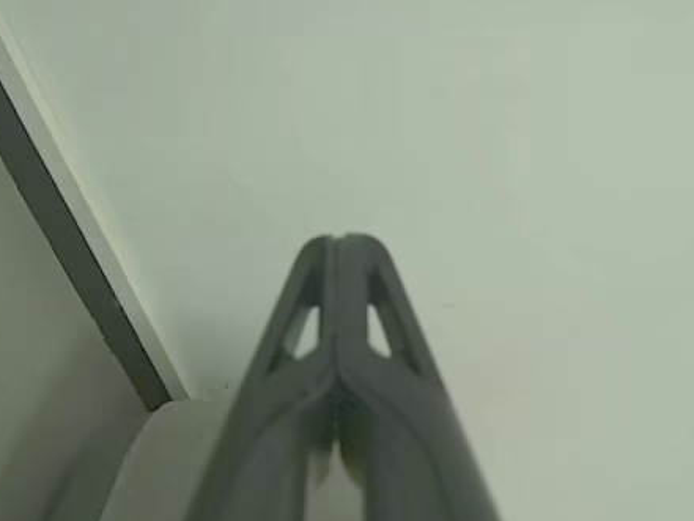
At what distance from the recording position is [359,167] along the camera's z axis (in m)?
0.660

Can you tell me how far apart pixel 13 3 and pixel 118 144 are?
0.140m

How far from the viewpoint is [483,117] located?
62.4 cm

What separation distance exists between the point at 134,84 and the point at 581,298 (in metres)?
0.428

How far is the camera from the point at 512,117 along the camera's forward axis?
0.620m

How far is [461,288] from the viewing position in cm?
70.8

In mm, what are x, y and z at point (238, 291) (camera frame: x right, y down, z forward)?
(-105, 30, 748)

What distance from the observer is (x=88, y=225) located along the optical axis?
0.710 m

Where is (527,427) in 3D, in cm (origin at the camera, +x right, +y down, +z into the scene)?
(18.4, 16.7, 76.9)

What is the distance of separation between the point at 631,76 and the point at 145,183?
1.370ft

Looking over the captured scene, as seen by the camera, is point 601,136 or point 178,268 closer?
point 601,136

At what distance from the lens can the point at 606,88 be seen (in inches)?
23.01

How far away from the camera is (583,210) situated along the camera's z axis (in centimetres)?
63.1

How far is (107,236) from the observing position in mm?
716

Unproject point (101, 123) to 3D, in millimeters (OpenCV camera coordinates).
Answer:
(-210, -119, 645)

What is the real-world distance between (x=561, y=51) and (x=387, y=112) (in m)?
0.144

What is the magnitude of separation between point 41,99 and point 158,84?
0.344ft

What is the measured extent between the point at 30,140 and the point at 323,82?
268 millimetres

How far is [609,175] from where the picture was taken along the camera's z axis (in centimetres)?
61.0
